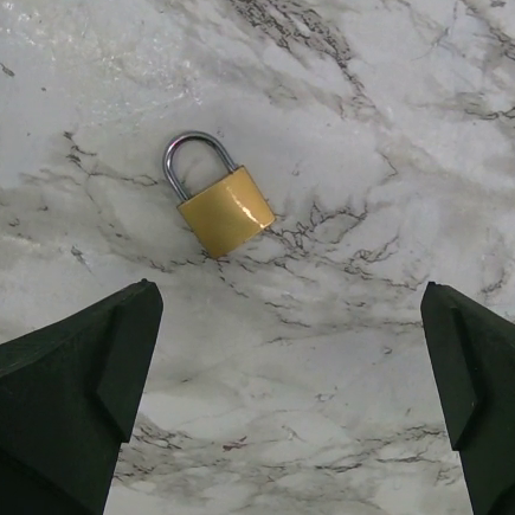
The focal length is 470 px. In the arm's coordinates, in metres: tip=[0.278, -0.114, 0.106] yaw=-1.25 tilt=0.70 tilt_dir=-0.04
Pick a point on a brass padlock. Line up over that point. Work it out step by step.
Brass padlock: pixel (230, 212)
Spot straight below the gripper: (251, 241)
Offset right in the picture: about -0.010 m
Offset up in the picture: about 0.015 m
Picture right, in the arm's axes = (cos(yaw), sin(yaw)) = (cos(-1.25), sin(-1.25)) = (0.315, -0.949)
Picture up, in the arm's axes = (-sin(yaw), cos(yaw)) = (0.949, 0.315)
Move = offset right * picture right + offset up * picture up = -0.010 * (0.315, -0.949) + 0.015 * (0.949, 0.315) = (0.011, 0.014) m
New position = tip + move = (0.278, -0.114) + (0.011, 0.014) = (0.289, -0.100) m
Length of the move = sqrt(0.011^2 + 0.014^2) = 0.018 m
Already lined up (within 0.02 m)? 0.018 < 0.02, so yes
